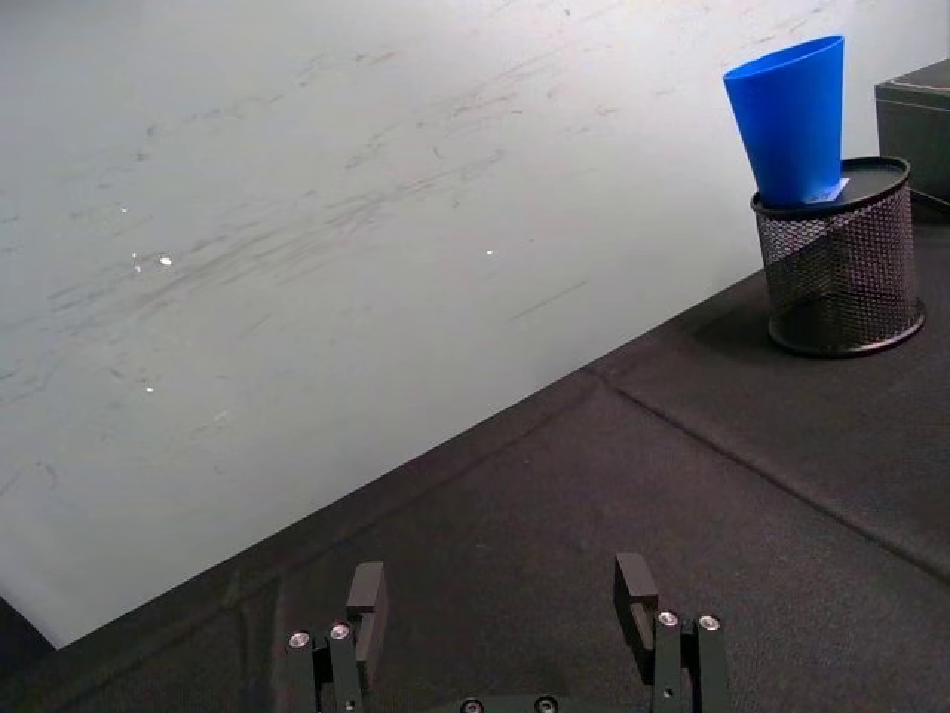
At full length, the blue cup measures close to 0.090 meters.
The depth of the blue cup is 0.320 meters.
